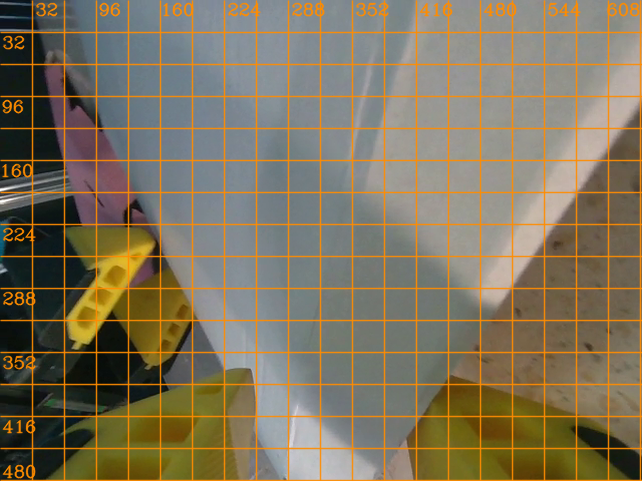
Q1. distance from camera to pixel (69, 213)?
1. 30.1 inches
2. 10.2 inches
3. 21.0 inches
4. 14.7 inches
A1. 1

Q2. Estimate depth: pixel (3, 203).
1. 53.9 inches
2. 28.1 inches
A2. 2

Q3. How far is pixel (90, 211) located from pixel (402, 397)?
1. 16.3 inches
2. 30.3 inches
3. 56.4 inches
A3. 1

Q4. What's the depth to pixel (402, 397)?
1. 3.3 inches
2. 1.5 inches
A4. 1

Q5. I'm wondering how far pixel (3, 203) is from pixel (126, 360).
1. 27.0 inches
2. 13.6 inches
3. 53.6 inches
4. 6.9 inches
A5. 1

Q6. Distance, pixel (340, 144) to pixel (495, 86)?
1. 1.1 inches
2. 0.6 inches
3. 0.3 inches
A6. 1

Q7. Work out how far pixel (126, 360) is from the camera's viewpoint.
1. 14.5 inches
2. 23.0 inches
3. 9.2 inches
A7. 3

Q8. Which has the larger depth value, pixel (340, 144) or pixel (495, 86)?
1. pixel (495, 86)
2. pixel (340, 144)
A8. 2

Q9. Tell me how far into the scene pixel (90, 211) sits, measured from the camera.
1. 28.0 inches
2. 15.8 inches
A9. 2

